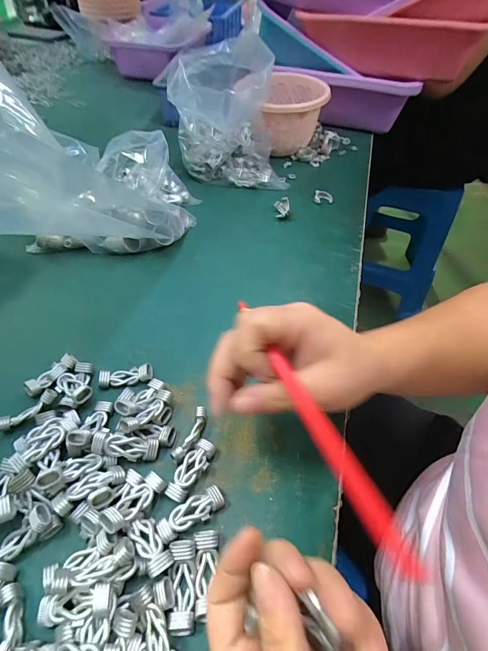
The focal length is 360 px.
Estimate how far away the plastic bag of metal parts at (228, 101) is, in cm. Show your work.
Edges: (243, 30), (243, 188)
Physical size: about 21.7 cm
Size in pixels = 188 - 30 = 158 px
Distance = focal length * physical size / size in pixels = 360 * 21.7 / 158 = 49.4 cm
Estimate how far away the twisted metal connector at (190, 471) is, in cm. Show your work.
Edges: (211, 442), (170, 499)
Physical size: about 5.1 cm
Size in pixels = sqrt((211 - 170)^2 + (499 - 442)^2) = 70 px
Distance = focal length * physical size / size in pixels = 360 * 5.1 / 70 = 26.2 cm
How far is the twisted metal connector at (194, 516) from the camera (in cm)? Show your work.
Edges: (157, 533), (222, 494)
Physical size: about 5.1 cm
Size in pixels = sqrt((222 - 157)^2 + (533 - 494)^2) = 76 px
Distance = focal length * physical size / size in pixels = 360 * 5.1 / 76 = 24.2 cm
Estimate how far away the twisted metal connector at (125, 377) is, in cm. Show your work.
Edges: (98, 381), (153, 372)
Physical size: about 4.8 cm
Size in pixels = sqrt((153 - 98)^2 + (381 - 372)^2) = 56 px
Distance = focal length * physical size / size in pixels = 360 * 4.8 / 56 = 30.9 cm
